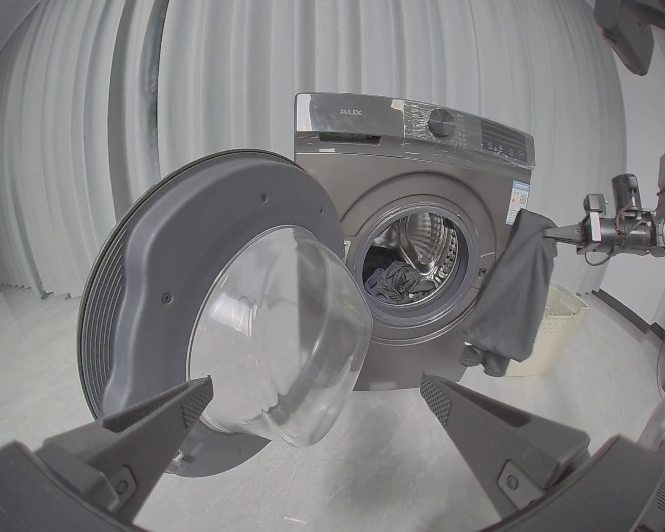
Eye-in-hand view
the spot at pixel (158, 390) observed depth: 12.7 centimeters
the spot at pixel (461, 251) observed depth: 55.3 centimeters
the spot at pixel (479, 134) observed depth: 39.7 centimeters
